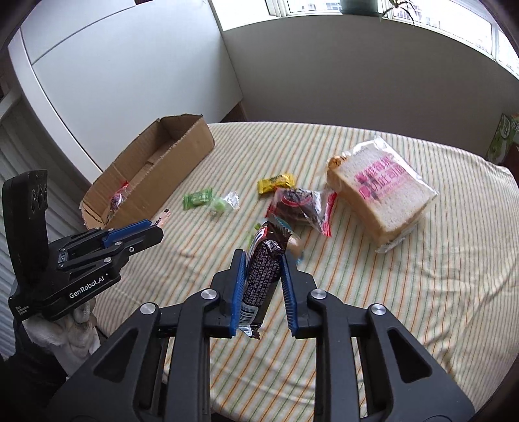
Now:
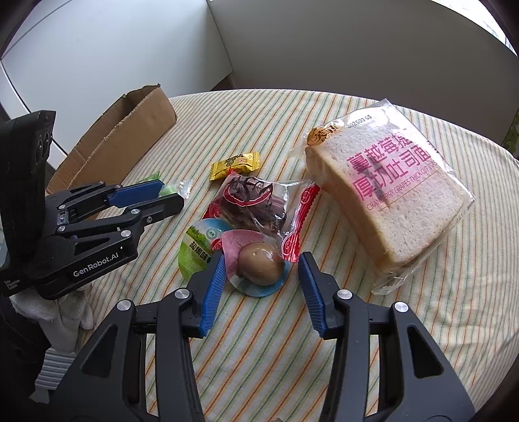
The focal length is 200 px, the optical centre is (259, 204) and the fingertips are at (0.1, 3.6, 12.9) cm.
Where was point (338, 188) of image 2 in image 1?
[349, 193]
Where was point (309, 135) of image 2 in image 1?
[330, 162]
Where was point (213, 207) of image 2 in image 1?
[273, 209]
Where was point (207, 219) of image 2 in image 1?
[267, 218]
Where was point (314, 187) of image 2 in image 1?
[334, 194]
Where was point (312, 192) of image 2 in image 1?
[333, 197]
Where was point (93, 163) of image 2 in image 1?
[151, 178]
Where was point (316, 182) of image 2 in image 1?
[335, 191]
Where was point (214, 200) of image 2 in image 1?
[272, 205]
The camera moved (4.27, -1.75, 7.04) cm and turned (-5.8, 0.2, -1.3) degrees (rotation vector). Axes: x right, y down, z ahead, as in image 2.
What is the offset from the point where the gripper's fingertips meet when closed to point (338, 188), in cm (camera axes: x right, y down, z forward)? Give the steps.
In image 1: (349, 193)
Lens distortion: too large to triangulate
Estimated depth ≈ 11.4 cm
Right of the camera ≈ 4.8 cm
Down from the camera ≈ -1.0 cm
From the fingertips = (right, down, depth) − fingertips = (4.8, -1.0, 11.4) − (0.1, 3.6, 12.9) = (4.7, -4.6, -1.5) cm
Is that point where the fingertips would close? no
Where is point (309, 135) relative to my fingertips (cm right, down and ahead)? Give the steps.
In image 1: (330, 162)
Lens distortion: too large to triangulate
Estimated depth ≈ 13.0 cm
Right of the camera ≈ 3.5 cm
Down from the camera ≈ -4.8 cm
From the fingertips = (right, down, depth) − fingertips = (3.5, -4.8, 13.0) − (0.1, 3.6, 12.9) = (3.4, -8.4, 0.1) cm
Is that point where the fingertips would close? no
